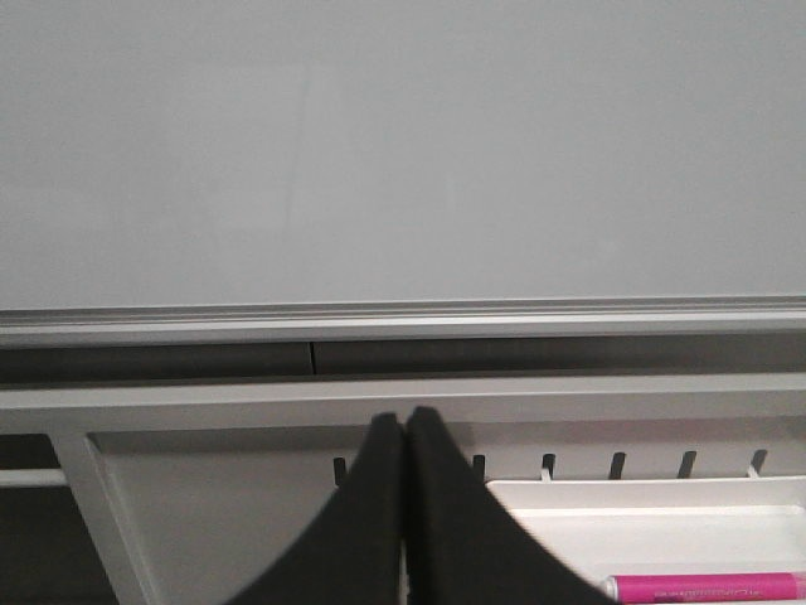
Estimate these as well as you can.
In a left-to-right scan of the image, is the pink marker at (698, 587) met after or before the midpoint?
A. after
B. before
A.
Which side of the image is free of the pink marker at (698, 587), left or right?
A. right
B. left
B.
